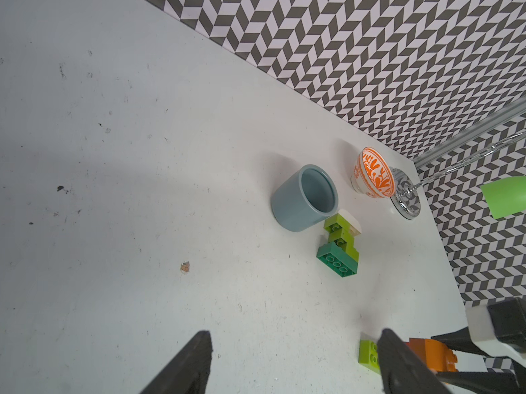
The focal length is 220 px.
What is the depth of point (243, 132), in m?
0.38
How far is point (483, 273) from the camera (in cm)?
69.5
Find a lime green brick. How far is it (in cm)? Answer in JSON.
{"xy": [368, 356], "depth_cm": 34.2}
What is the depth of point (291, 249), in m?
0.35
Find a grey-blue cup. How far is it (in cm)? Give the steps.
Pixel: (310, 210)
Endpoints: (274, 215), (333, 182)
Size in pixels = √((333 - 274)² + (215 - 182)²) = 68 px
Physical size ≈ 10.3 cm
Depth = focal length · physical size / size in pixels = 220 · 10.3 / 68 = 33.3 cm
